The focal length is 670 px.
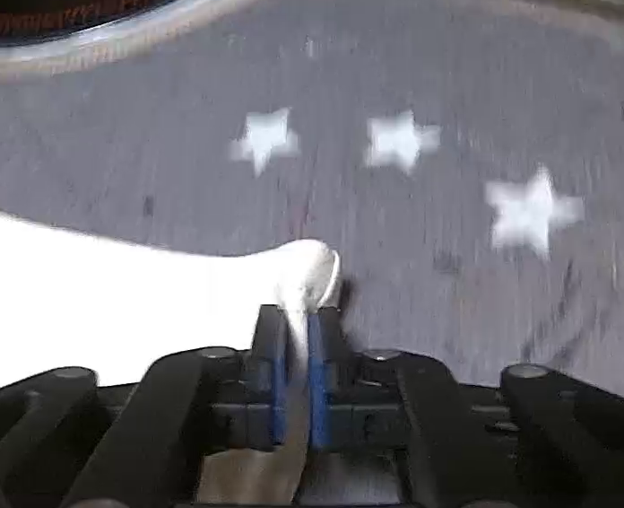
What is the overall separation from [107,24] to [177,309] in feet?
0.615

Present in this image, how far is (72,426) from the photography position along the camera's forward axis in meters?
0.081

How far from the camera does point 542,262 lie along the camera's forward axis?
18.8 centimetres

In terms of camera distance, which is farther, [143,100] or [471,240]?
[143,100]

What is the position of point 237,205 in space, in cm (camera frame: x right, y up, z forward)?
(-2.4, 1.5, 21.4)

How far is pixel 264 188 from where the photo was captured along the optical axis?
0.217 meters

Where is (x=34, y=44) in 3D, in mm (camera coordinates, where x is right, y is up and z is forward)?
(-136, 99, 294)

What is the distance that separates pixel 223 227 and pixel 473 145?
3.44 inches

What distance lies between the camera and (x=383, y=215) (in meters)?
0.205

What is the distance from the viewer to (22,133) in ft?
0.819

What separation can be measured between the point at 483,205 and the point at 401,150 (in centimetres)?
3.6

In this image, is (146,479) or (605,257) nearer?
(146,479)

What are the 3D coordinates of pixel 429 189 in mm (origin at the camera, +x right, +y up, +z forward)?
(37, 20, 209)

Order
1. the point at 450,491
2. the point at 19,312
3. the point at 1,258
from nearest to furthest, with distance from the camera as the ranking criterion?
the point at 450,491
the point at 19,312
the point at 1,258

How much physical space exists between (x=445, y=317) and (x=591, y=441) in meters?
0.111

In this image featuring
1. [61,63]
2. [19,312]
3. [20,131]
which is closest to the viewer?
[19,312]

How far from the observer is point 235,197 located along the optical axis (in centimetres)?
21.6

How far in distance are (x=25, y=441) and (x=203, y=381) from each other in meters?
0.030

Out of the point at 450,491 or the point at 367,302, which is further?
the point at 367,302

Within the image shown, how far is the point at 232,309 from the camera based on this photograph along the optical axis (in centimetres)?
16.7

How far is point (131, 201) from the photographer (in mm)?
220

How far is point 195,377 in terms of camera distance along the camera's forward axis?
0.308 feet

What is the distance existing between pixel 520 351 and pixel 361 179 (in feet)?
0.253
